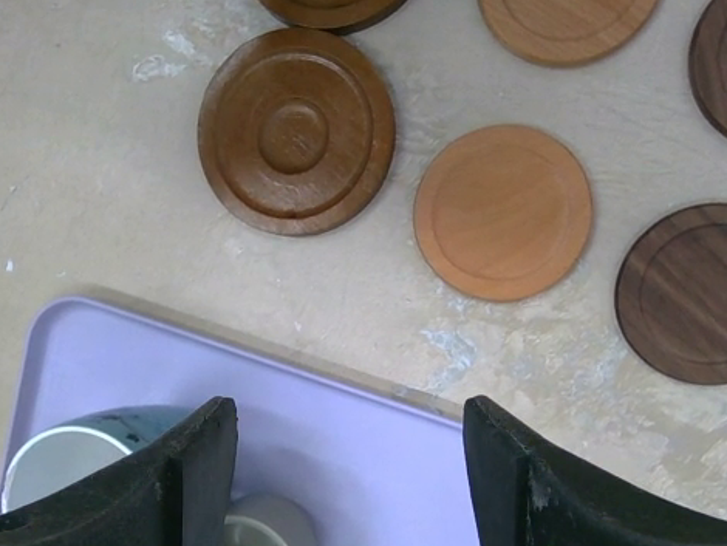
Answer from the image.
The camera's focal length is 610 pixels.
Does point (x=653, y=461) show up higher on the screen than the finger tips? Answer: No.
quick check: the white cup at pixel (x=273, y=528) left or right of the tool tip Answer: Left.
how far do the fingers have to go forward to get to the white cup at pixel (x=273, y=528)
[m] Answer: 0.038 m.
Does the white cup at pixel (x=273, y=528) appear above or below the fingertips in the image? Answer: Below.
